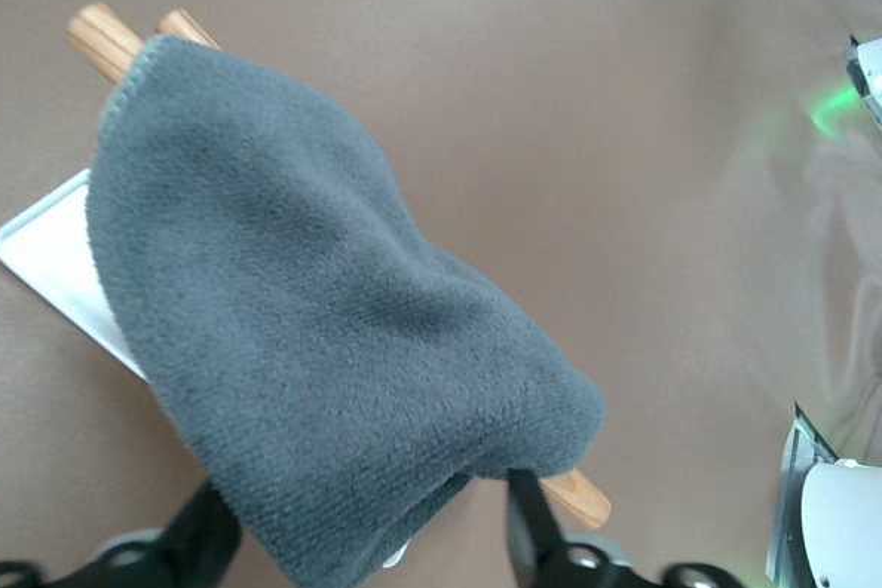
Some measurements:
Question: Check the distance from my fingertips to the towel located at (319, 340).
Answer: 5.5 cm.

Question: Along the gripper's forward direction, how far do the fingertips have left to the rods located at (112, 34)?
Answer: I'd say 0.6 cm.

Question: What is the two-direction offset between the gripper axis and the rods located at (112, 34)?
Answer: You'd move 7.3 cm to the left and 12.8 cm up.

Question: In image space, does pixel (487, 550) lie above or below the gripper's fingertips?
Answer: In the picture, pixel (487, 550) is below the gripper's fingertips.

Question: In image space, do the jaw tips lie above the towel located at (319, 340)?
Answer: No.

